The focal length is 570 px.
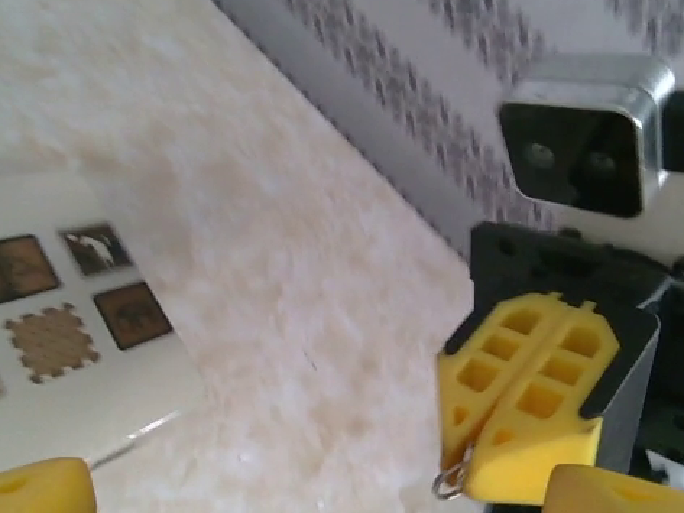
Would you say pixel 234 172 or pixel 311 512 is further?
pixel 234 172

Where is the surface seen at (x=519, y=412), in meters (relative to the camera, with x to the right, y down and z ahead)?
(0.050, 0.044, 0.159)

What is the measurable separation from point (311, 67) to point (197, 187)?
32.8cm

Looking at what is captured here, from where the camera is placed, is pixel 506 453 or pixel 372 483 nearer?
pixel 506 453

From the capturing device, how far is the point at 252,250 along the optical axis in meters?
0.547

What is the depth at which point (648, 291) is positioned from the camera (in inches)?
6.87

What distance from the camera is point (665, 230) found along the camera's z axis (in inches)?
7.33

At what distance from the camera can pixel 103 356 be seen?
1.016 ft

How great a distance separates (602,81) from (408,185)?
667mm

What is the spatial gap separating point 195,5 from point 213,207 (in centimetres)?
33.5

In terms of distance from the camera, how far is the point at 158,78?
605 millimetres

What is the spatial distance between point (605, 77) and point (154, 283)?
15.01 inches

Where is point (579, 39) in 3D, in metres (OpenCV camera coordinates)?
(0.267, -0.244, 0.662)

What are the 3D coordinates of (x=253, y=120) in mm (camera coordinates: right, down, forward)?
(-103, -157, 665)

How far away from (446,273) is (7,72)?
52.0 centimetres

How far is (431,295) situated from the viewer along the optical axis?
26.89 inches

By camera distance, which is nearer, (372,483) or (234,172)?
(372,483)

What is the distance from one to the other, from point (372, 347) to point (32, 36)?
0.442m

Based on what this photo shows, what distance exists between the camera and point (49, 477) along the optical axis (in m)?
0.079

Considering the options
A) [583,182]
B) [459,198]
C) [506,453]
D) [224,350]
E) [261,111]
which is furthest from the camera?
[459,198]

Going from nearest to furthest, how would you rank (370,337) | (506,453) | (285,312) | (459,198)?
(506,453), (285,312), (370,337), (459,198)

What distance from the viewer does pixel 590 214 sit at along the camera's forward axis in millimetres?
202

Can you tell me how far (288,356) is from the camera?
50.0 cm
